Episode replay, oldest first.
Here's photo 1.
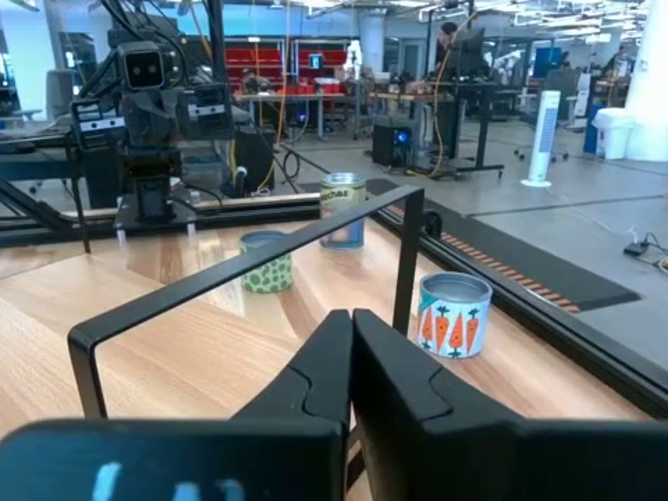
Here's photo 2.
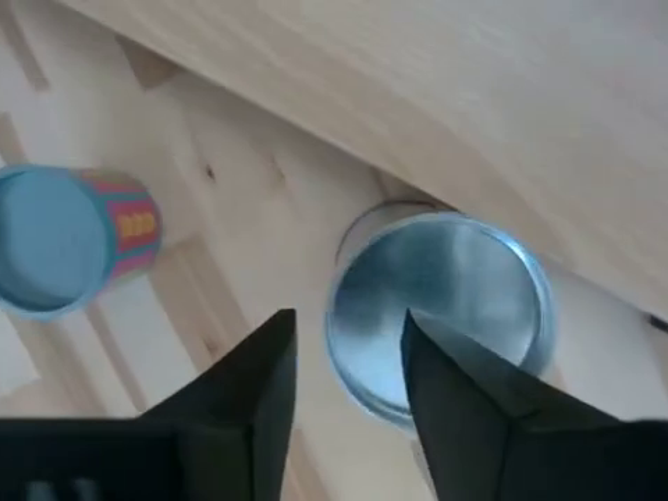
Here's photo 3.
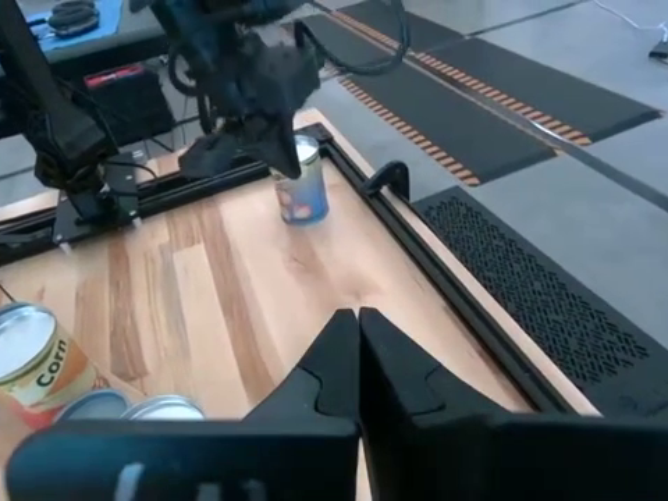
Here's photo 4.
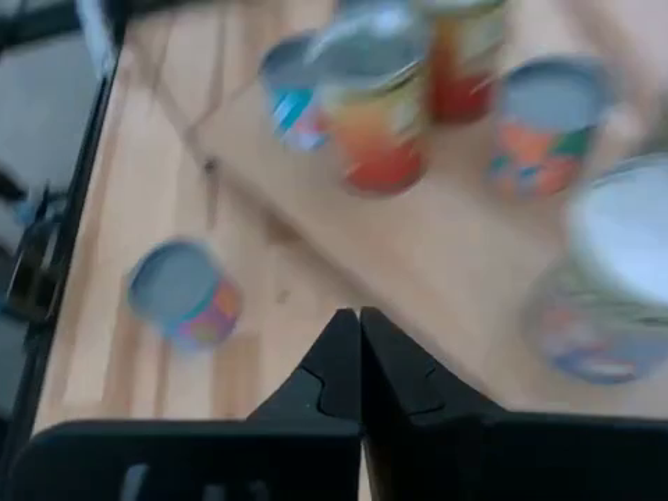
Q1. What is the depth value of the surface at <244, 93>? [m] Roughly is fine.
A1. Approx. 0.4 m.

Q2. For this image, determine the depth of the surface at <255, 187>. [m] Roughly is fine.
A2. Approx. 0.4 m.

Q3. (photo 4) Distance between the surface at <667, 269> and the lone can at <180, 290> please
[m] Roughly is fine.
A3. Approx. 0.3 m.

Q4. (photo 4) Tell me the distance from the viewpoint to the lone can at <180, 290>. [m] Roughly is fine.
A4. Approx. 0.3 m.

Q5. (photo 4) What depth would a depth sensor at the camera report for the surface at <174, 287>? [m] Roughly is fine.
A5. Approx. 0.3 m.

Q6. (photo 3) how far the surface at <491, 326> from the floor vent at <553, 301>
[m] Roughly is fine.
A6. Approx. 0.4 m.

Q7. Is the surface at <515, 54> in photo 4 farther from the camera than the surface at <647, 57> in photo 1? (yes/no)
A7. No.

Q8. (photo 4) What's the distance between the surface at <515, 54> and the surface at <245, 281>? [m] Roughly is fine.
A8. Approx. 0.3 m.

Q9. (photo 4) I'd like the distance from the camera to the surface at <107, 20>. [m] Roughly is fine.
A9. Approx. 0.5 m.

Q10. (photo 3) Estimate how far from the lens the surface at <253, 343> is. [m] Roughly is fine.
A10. Approx. 0.5 m.

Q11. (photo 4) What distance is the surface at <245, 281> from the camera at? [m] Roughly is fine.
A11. Approx. 0.4 m.

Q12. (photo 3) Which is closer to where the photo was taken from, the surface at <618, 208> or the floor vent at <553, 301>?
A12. The floor vent at <553, 301>.

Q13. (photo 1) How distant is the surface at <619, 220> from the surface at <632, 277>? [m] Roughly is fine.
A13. Approx. 1.0 m.

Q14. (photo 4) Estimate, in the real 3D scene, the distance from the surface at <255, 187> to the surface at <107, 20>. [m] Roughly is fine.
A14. Approx. 0.4 m.

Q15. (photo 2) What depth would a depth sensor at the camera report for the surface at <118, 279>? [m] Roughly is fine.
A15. Approx. 0.2 m.

